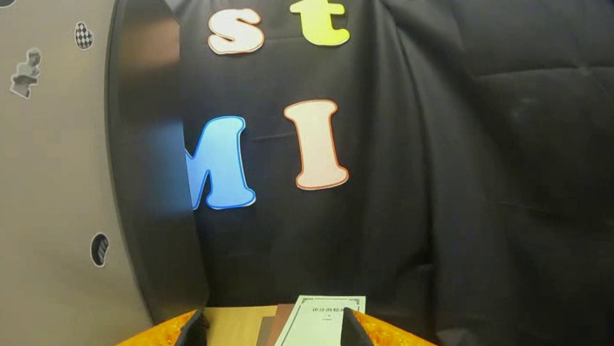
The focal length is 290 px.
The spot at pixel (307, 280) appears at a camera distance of 866 millimeters.
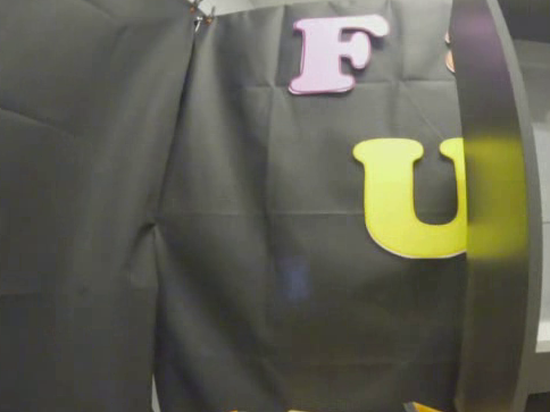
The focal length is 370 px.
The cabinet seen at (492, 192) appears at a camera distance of 430 millimeters.
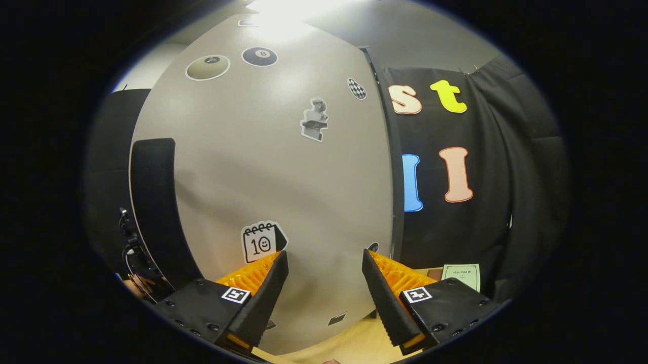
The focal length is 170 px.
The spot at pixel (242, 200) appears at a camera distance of 116 millimeters.
